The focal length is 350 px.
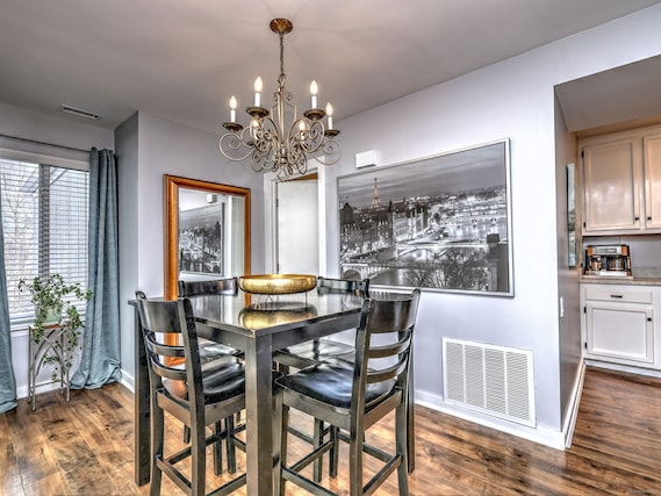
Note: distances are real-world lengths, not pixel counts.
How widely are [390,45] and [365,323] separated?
1.80 m

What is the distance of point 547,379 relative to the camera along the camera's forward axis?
2.27 m

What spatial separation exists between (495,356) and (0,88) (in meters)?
4.18

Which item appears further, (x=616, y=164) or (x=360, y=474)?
(x=616, y=164)

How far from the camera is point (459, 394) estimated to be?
2622 millimetres

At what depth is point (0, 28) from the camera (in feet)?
6.34

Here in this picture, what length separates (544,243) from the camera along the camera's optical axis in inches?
89.4

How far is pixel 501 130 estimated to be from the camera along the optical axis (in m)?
2.45

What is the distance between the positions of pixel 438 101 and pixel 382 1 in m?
1.09

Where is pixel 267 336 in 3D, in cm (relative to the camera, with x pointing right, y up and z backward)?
(-24, -33, -132)

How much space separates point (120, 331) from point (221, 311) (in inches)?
91.5

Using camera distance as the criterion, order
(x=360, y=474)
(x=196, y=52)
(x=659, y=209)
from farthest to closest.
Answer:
(x=659, y=209)
(x=196, y=52)
(x=360, y=474)

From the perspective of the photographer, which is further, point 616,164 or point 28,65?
point 616,164

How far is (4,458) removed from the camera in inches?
81.0

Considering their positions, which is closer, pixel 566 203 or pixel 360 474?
pixel 360 474

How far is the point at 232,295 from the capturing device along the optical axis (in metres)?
2.46

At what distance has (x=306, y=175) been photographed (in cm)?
386

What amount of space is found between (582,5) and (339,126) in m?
1.98

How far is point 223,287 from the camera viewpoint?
8.79ft

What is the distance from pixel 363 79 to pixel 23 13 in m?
2.06

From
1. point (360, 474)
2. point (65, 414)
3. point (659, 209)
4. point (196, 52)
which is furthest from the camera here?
point (659, 209)

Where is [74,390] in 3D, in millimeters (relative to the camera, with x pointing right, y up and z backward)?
(-2319, -1294, -3074)

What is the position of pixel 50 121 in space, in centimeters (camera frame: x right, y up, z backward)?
(-256, 116, -309)
